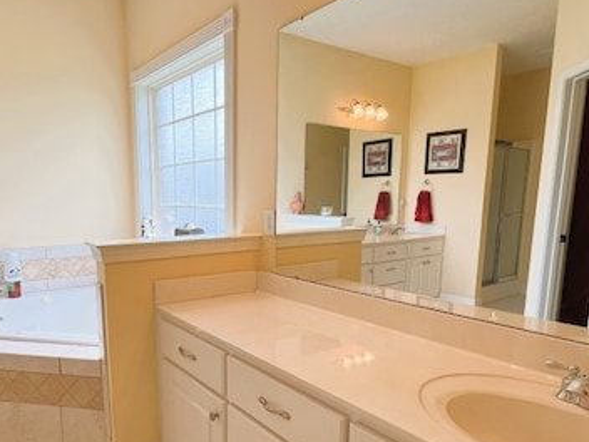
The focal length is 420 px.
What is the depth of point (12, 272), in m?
2.746
